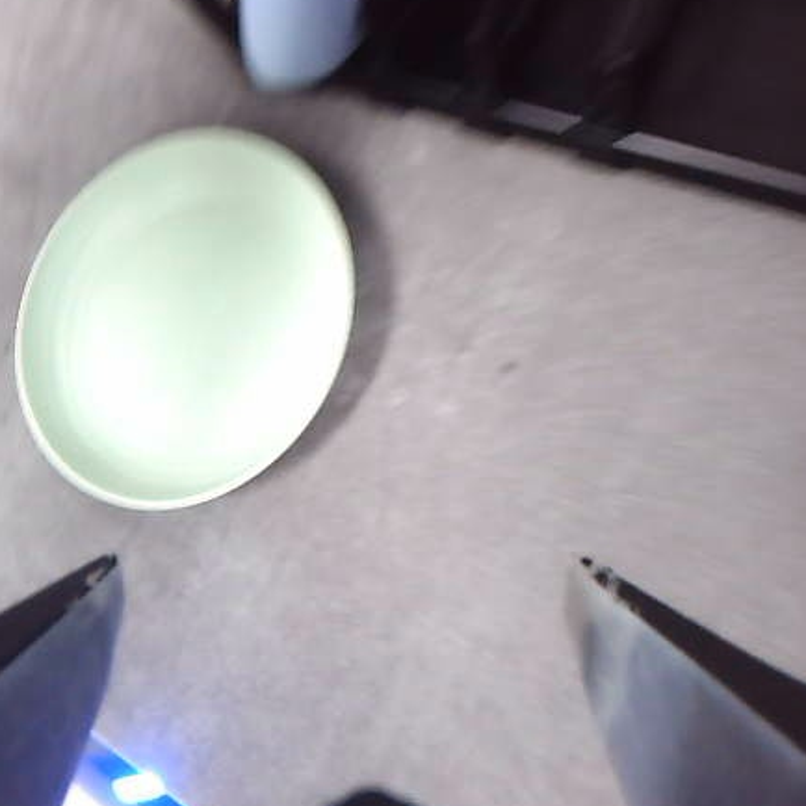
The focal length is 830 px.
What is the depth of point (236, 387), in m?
0.432
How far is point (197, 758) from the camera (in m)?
0.401
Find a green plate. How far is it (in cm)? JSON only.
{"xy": [188, 316], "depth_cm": 45.1}
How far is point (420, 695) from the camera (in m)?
0.368
